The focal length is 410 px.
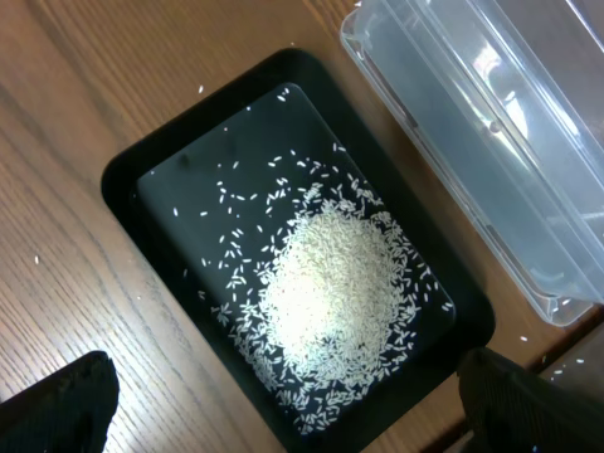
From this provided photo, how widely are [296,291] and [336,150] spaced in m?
0.121

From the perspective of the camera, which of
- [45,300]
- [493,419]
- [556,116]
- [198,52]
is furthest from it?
[556,116]

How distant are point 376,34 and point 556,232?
0.659ft

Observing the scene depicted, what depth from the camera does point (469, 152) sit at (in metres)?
0.315

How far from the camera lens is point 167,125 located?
0.309m

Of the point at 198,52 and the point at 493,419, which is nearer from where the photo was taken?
the point at 493,419

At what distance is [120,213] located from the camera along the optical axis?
311mm

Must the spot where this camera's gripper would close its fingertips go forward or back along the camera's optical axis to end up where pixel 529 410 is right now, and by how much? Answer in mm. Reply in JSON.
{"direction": "back", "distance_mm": 23}

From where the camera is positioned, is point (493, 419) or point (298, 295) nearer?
point (493, 419)

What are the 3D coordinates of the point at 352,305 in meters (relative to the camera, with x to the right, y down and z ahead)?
(0.041, 0.064, 0.336)

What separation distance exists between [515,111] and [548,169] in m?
0.059

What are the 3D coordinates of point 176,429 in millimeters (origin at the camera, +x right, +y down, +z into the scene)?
(-97, 158, 311)

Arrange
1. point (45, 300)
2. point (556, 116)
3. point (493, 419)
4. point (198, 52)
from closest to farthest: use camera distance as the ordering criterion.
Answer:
1. point (493, 419)
2. point (45, 300)
3. point (198, 52)
4. point (556, 116)

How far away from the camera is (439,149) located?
34.6cm

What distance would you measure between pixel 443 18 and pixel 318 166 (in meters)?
0.176

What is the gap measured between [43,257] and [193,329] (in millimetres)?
127

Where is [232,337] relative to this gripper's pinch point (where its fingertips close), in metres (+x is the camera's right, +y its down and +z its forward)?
(-0.050, 0.054, 0.225)

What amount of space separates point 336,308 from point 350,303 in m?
0.012

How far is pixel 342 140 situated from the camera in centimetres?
34.0

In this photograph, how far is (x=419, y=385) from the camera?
1.090 feet

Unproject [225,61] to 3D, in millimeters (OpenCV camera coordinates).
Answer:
(-63, -137, 334)

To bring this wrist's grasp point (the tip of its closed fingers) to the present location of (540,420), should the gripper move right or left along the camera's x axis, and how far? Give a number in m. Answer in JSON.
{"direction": "right", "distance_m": 0.045}

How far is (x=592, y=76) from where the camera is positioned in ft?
1.268

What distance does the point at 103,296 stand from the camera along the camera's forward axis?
30.9cm

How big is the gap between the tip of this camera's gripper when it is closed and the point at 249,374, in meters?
0.243

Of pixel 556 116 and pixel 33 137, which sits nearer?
pixel 33 137

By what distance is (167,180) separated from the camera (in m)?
0.319
